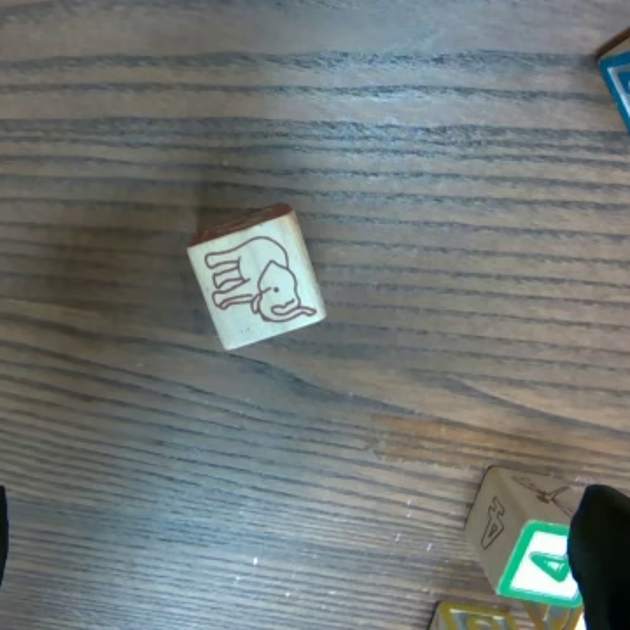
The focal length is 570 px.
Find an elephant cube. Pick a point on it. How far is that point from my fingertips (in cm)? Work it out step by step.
Where the fingertips would meet: pixel (260, 518), depth ~ 9.5 cm
Elephant cube: pixel (251, 261), depth ~ 14.9 cm
Forward = object depth - fingertip depth = 14.9 - 9.5 = 5.4 cm
Right of the fingertips ~ -0.3 cm
Down from the fingertips ~ -4.8 cm
Total distance = sqrt(forward**2 + right**2 + down**2) = sqrt(5.4**2 + (-0.3)**2 + (-4.8)**2) = 7.2 cm
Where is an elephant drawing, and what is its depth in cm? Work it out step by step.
Pixel: (266, 291)
Edge pixels: (242, 243), (269, 321)
Size in the image = sqrt((269 - 242)**2 + (321 - 243)**2) = 83 px
Actual size ~ 2.2 cm
Depth = focal length * actual size / size in the image = 570 * 2.2 / 83 = 15.1 cm
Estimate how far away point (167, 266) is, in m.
0.18
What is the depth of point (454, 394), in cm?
19.4
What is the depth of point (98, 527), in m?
0.21
